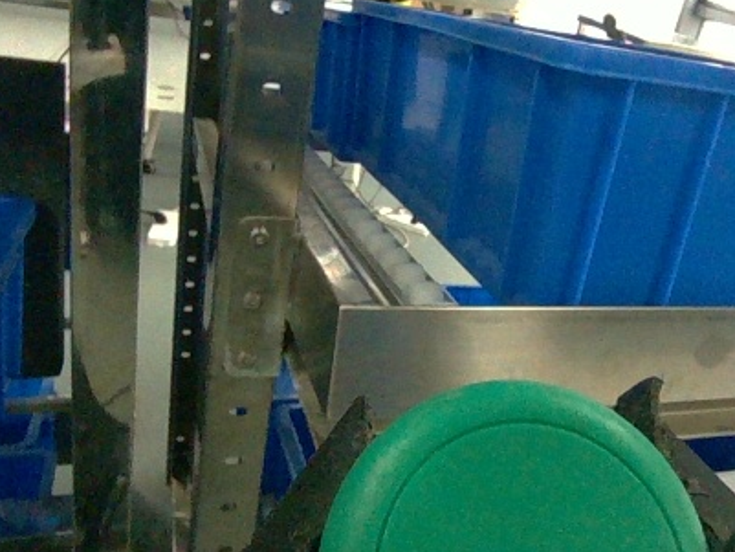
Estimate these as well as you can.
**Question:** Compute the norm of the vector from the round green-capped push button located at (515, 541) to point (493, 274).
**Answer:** 37.8cm

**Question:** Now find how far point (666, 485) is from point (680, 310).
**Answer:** 39.8cm

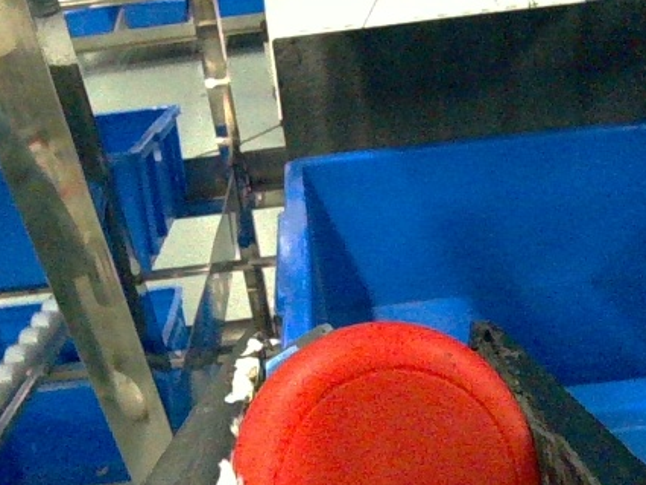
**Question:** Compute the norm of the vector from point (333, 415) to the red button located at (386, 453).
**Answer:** 0.7cm

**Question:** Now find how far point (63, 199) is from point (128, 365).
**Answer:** 11.0cm

